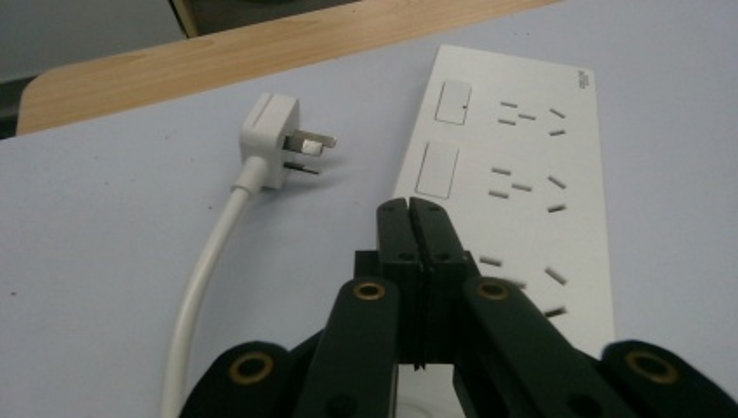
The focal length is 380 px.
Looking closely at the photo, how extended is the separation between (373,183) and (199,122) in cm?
10.6

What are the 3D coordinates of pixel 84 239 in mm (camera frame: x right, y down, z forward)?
(-130, 14, 170)

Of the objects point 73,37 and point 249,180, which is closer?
point 249,180

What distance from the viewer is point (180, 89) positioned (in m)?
0.26

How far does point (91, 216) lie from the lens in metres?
0.18

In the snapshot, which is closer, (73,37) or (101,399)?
(101,399)

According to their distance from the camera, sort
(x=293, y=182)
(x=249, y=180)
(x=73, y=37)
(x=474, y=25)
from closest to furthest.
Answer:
(x=249, y=180) < (x=293, y=182) < (x=474, y=25) < (x=73, y=37)

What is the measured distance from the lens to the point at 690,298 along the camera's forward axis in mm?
157

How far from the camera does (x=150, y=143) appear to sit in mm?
202

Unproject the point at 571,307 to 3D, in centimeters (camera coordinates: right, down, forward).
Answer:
(7.0, 3.4, 13.0)

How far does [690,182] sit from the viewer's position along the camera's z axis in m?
0.19

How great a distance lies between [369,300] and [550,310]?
0.09 m

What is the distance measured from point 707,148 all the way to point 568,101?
0.292ft

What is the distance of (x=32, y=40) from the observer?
103.4 cm

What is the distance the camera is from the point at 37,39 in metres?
1.03

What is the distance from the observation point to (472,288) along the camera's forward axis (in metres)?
0.07

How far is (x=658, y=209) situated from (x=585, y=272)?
80mm

